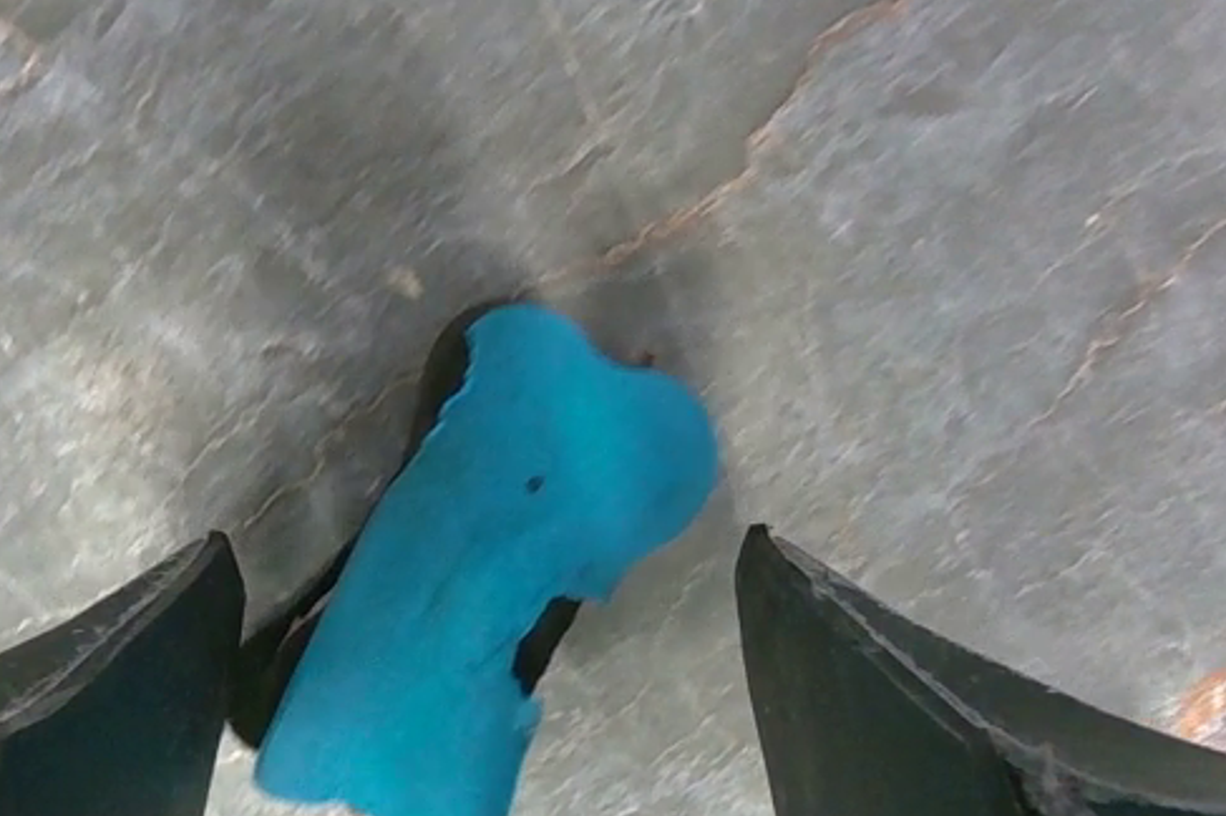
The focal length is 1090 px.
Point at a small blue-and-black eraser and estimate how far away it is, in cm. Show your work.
Location: (509, 512)
Opposite edges: (330, 804), (606, 356)
Span in pixels = √((606 - 330)² + (804 - 356)²) = 526 px
True span ≈ 6.8 cm
Distance = focal length · true span / span in pixels = 1090 · 6.8 / 526 = 14.1 cm
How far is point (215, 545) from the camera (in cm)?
14.4
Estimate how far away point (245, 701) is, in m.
0.16
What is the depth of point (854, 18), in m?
0.14
